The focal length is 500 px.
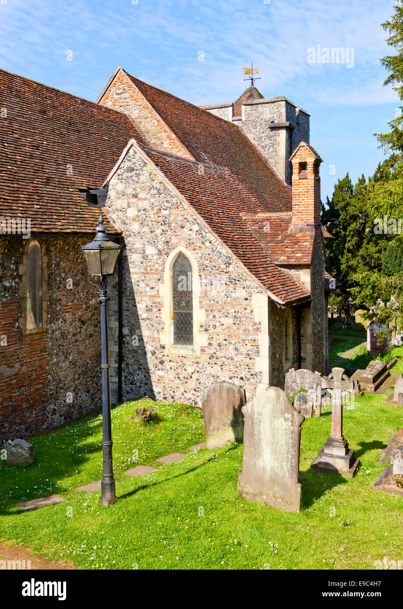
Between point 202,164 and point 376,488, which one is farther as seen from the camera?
point 202,164

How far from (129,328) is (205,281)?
261 cm

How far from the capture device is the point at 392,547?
6020mm

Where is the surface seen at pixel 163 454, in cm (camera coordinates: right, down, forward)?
(-76, 301, 996)

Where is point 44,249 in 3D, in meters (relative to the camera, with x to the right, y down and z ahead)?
(-3.59, -1.24, 11.34)

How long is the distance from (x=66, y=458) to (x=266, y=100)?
22.7 metres

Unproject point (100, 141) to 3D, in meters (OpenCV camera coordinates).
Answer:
(-3.23, -5.22, 15.88)

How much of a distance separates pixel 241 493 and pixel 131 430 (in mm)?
4023

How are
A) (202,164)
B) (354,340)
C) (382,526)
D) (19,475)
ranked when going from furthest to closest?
(354,340)
(202,164)
(19,475)
(382,526)

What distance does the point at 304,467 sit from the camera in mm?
8578

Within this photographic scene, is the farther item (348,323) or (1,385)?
(348,323)

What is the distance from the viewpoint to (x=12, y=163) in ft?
38.5

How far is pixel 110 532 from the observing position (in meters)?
6.36

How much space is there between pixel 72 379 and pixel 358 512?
7.81 meters

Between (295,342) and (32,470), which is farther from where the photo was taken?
(295,342)

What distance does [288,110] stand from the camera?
26.7 meters

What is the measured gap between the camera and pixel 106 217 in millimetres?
13258

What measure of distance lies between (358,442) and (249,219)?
7394mm

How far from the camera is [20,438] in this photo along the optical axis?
10820mm

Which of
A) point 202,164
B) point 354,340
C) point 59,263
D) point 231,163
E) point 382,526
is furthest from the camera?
point 354,340

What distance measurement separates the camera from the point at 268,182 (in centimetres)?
2244

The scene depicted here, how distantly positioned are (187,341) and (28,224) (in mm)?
4680

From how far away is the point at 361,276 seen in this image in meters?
15.6
